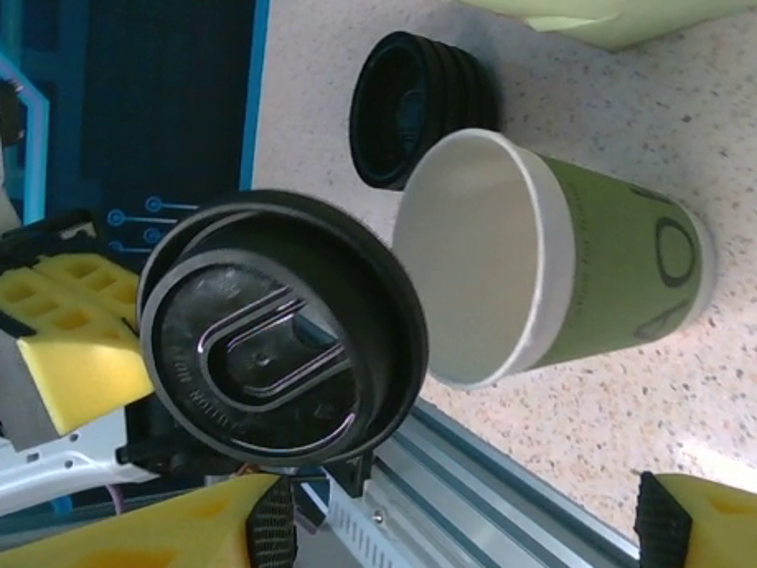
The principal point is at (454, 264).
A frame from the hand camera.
### Give me the position of the cup, taking the gripper's closed fingertip point as the reference, in inches along the camera axes (x right, y forward, z up).
[0.9, 3.7, 1.4]

### What move, in inches along the camera axes (x right, y forward, z up), would bring the gripper's fingertips exactly to the black lid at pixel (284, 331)?
[-1.8, 2.9, 0.7]

